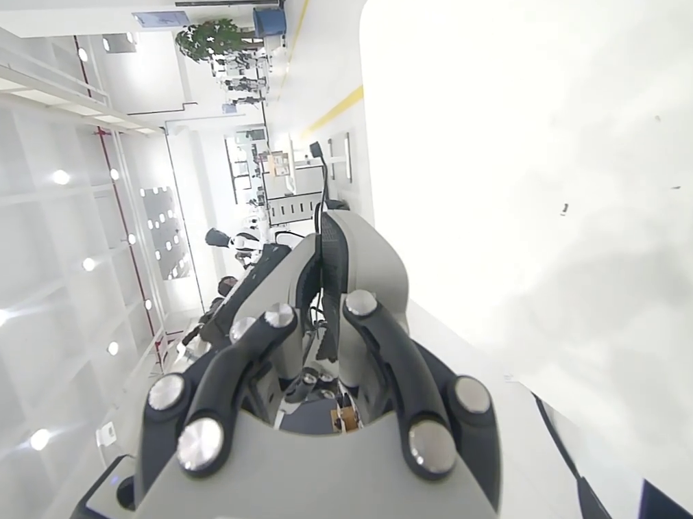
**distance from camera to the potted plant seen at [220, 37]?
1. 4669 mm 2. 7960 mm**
1

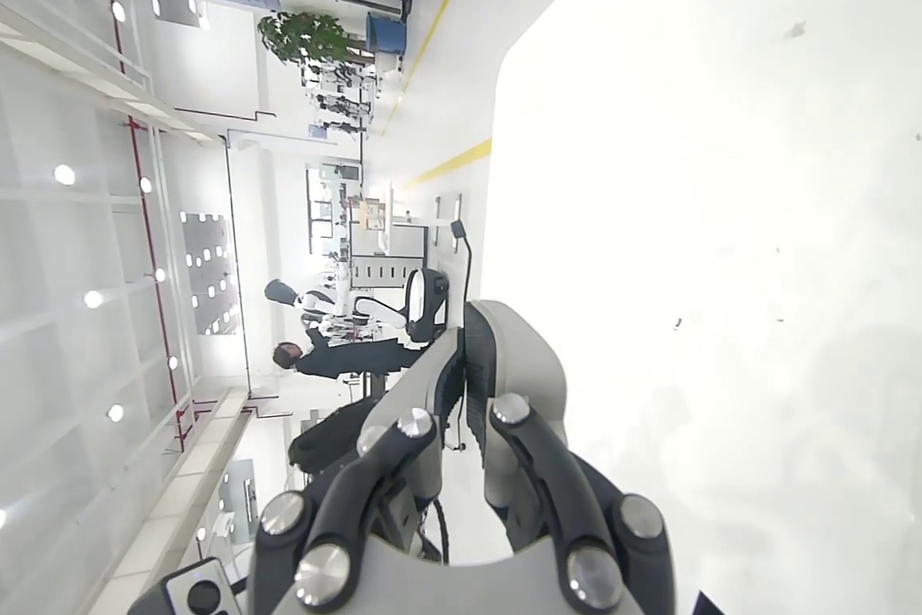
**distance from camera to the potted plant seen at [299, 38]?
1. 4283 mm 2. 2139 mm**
1

